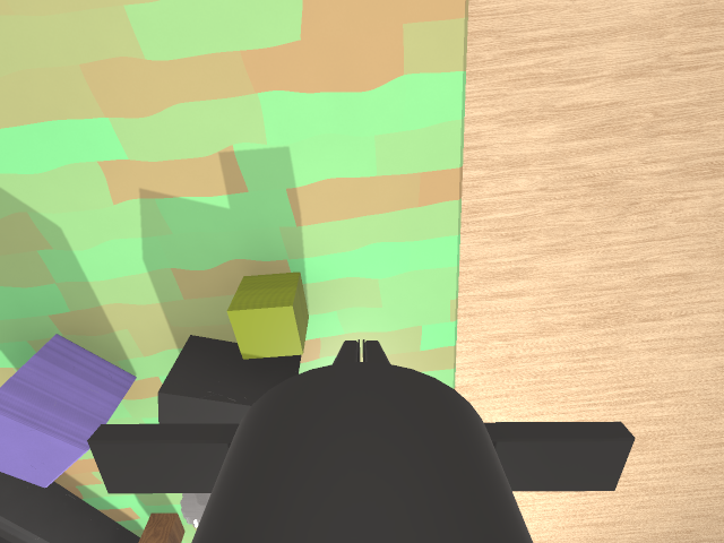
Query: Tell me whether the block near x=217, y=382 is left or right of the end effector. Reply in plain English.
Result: That's left.
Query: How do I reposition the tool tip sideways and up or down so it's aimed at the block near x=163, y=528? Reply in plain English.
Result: That's 182 mm left and 268 mm down.
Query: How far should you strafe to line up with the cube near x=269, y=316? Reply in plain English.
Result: Close to 47 mm left.
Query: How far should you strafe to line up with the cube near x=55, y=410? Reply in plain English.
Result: 171 mm left or so.
